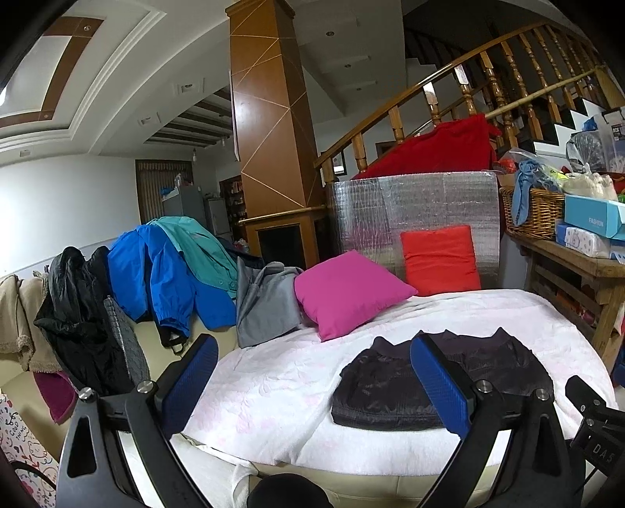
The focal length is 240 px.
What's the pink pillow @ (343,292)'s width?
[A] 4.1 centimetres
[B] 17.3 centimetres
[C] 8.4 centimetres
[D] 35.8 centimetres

[D] 35.8 centimetres

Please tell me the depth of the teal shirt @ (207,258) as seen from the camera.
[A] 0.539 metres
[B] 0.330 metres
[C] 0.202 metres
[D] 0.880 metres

[D] 0.880 metres

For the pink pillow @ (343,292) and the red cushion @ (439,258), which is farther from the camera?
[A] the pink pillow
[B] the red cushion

[B] the red cushion

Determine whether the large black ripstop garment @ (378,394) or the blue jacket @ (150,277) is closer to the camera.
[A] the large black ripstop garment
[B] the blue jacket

[A] the large black ripstop garment

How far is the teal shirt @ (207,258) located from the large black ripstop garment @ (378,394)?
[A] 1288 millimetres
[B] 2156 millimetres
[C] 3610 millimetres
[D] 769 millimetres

[D] 769 millimetres

